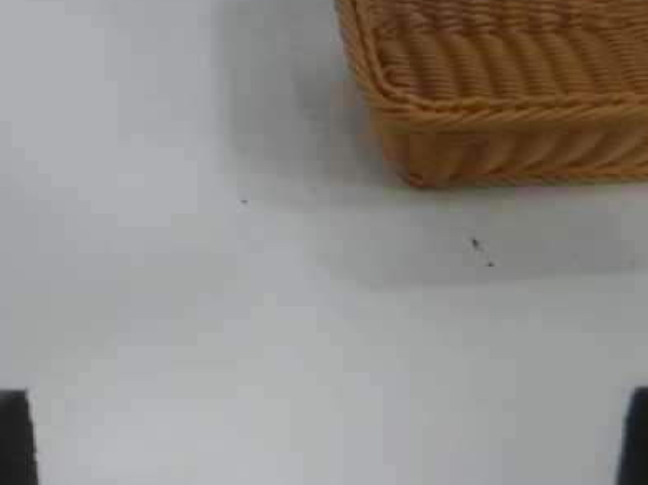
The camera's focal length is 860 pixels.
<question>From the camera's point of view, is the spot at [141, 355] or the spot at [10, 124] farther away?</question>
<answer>The spot at [10, 124].</answer>
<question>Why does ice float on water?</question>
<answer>Ice is less dense than liquid water.</answer>
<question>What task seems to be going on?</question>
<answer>Unclear; the gripper is over a table</answer>
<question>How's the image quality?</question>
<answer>Slightly soft, with even lighting and faint shadows</answer>
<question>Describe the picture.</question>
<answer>A brown woven basket sits at the upper right of a white surface with a few dark specks, and dark gripper tips show at the lower left and right edges.</answer>
